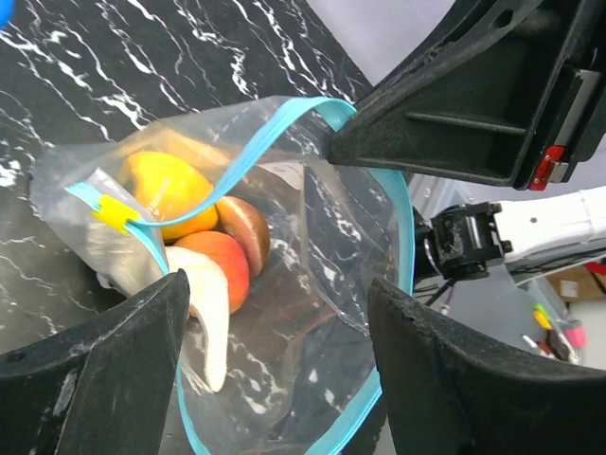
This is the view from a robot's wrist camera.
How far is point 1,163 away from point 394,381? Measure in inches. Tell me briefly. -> Straight line: 13.3 in.
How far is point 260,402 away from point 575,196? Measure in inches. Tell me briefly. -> Straight line: 15.4 in.
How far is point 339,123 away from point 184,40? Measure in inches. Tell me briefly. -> Straight line: 14.5 in.
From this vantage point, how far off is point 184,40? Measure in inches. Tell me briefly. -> Estimated at 18.3 in.
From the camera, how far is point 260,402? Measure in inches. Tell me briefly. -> Close to 15.2 in.
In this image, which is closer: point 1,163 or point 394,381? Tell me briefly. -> That would be point 394,381.
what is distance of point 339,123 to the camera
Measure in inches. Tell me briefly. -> About 7.0 in from the camera.
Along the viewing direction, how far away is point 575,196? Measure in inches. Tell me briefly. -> Close to 17.7 in.
